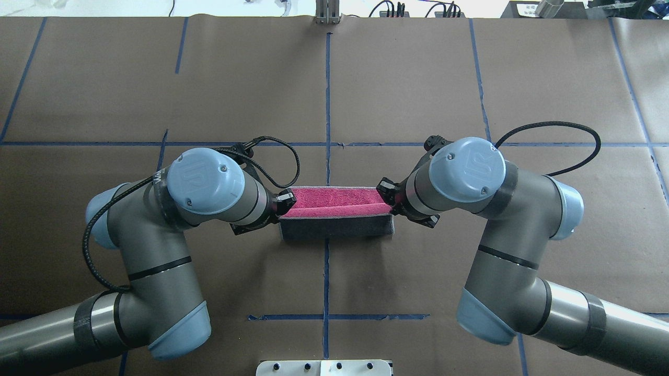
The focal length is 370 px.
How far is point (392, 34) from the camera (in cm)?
102.0
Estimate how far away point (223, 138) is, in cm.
90.2
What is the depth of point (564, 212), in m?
0.440
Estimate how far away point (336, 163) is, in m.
0.879
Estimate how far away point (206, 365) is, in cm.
71.9
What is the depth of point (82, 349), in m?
0.423
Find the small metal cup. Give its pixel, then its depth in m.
(546, 8), 1.078 m
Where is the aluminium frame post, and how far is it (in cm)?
(326, 11), 99.2 cm
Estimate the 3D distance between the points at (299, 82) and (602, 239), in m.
0.811
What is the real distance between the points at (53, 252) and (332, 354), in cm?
64.2
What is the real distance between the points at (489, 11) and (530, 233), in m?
1.016
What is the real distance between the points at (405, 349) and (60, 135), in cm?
94.6
